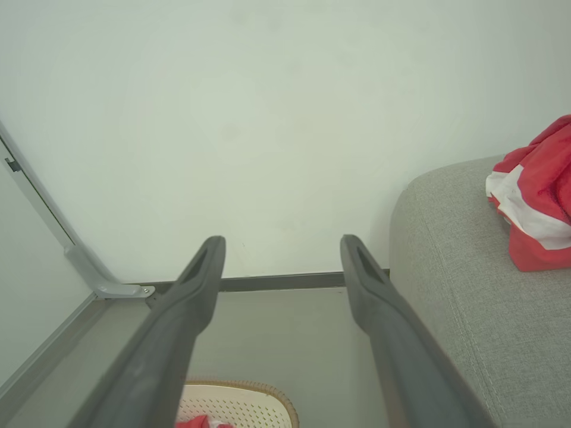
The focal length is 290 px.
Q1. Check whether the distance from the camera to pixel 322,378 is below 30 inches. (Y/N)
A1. Y.

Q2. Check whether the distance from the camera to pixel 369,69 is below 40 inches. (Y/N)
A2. Y.

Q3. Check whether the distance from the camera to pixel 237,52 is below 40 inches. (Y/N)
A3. Y.

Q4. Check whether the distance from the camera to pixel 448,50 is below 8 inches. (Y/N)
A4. N.

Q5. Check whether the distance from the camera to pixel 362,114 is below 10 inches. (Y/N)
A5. N.

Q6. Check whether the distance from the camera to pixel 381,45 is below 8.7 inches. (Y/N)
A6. N.

